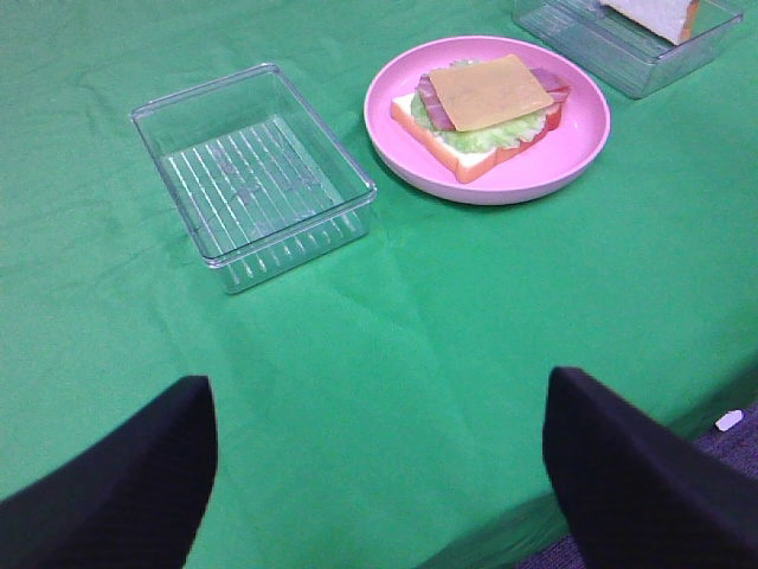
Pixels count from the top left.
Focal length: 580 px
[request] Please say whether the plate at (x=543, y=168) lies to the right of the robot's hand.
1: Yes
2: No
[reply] 1
